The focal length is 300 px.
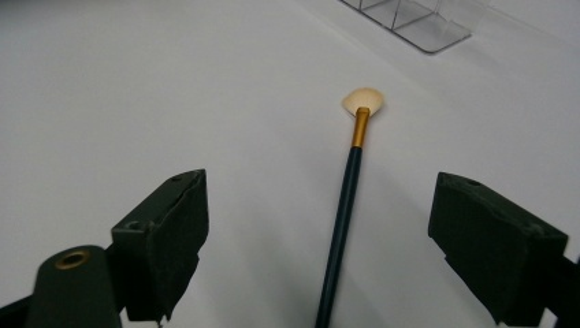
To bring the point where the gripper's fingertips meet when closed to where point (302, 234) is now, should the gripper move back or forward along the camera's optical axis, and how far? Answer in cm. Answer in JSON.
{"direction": "forward", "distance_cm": 4.0}

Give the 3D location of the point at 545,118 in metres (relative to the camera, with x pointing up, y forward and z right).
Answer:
(0.031, 0.195, 0.170)

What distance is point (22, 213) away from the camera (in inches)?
6.47

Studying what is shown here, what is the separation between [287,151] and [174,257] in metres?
0.120

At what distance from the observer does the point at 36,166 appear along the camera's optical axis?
0.184m

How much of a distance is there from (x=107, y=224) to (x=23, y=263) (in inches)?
1.60

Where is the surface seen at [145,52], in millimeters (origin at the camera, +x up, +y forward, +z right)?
(96, 251, -122)

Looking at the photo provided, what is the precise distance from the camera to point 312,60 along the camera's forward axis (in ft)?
0.777

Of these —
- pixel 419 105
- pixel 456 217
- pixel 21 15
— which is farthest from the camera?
pixel 21 15

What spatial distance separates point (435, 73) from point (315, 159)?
12.4cm

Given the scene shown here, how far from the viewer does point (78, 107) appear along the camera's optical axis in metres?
0.214

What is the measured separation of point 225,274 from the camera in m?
0.142

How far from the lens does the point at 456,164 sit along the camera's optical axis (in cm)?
17.5

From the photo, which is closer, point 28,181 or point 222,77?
point 28,181

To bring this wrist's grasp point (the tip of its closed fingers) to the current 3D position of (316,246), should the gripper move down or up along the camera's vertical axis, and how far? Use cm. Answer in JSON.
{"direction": "down", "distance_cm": 3.2}

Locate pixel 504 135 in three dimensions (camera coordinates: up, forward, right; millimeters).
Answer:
(19, 187, 137)

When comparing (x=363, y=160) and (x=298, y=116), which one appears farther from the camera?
(x=298, y=116)

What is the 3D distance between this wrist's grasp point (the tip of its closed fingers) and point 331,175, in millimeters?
62

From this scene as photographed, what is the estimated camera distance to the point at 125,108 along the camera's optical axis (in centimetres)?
21.1

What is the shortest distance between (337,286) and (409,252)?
0.040 metres

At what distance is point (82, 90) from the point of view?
22.4 centimetres

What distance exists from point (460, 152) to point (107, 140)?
0.225m

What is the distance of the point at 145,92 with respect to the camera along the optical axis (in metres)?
0.221

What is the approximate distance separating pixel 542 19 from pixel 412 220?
255 mm

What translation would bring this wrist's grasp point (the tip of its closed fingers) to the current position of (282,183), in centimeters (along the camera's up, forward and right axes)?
(-0.2, 5.8, -1.3)

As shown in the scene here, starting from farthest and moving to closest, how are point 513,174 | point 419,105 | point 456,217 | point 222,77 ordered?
1. point 222,77
2. point 419,105
3. point 513,174
4. point 456,217

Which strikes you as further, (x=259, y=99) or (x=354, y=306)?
(x=259, y=99)
